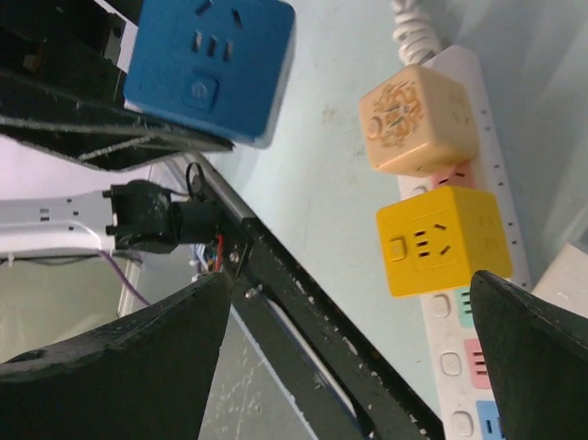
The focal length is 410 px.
In a y-up frame laid over the photo, is the y component of the offset vector from the yellow cube at (442, 235) toward the white power strip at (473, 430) positive or negative?

Negative.

On a mirror-reversed display of this view, which side of the yellow cube at (442, 235) would the blue cube socket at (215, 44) show up on, left or right?

Right.

If a point cloud filter discards everything nearer than a cutoff distance, which of the white power strip or the blue cube socket could survive while the other is cut?

The white power strip.

In a nearest-first ordering of the blue cube socket and the white power strip by distance from the camera, would placing the white power strip first be wrong or correct?

Wrong.

Suppose a hand passes sideways just in front of the lens, blocking the white power strip earlier than the blue cube socket. From which side, right or left, did it enter?

Right.

If this photo were mirrored horizontally, on which side of the gripper would the white power strip appear, right or left?

Left.

